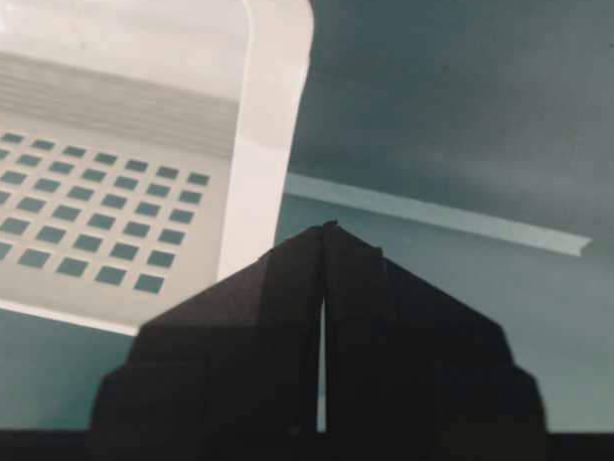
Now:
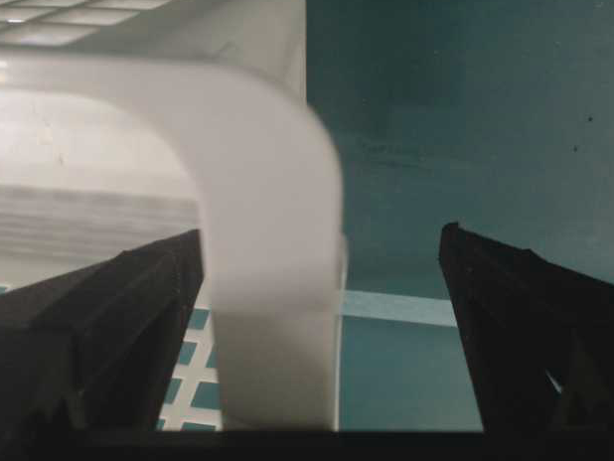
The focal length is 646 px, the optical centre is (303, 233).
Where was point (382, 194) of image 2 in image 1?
[311, 103]
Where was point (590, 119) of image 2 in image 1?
[448, 69]
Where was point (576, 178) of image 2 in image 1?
[436, 108]
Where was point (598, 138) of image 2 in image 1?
[452, 83]
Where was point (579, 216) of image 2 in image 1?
[436, 135]
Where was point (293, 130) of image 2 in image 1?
[299, 4]
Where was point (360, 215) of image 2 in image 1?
hidden
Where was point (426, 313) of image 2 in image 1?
[329, 196]
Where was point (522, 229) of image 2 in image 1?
[399, 140]
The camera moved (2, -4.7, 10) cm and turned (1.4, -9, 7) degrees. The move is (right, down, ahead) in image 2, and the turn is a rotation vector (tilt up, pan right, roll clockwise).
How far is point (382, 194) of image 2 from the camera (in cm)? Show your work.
Match in image 1: (311, 103)
Lens distortion: small
Corrected for the turn = (311, 103) rotated by (-1.4, 9, -7) degrees = (398, 112)
Shift in y = 112 - 194 = -82 px
Pixels from centre = 112 - 233 = -121 px
Depth = (focal length * move down - pixels from centre * move ahead) / shift = (646 * (-4.7) - (-121) * 10) / (-82) = (-3036.2 - (-1210)) / (-82) = -1826.2 / (-82) = 22.3 cm
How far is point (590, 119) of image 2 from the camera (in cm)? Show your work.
Match in image 1: (448, 69)
Lens distortion: small
Corrected for the turn = (448, 69) rotated by (-1.4, 9, -7) degrees = (536, 55)
Shift in y = 55 - 119 = -64 px
Pixels from centre = 55 - 233 = -178 px
Depth = (focal length * move down - pixels from centre * move ahead) / shift = (646 * (-4.7) - (-178) * 10) / (-64) = (-3036.2 - (-1780)) / (-64) = -1256.2 / (-64) = 19.6 cm
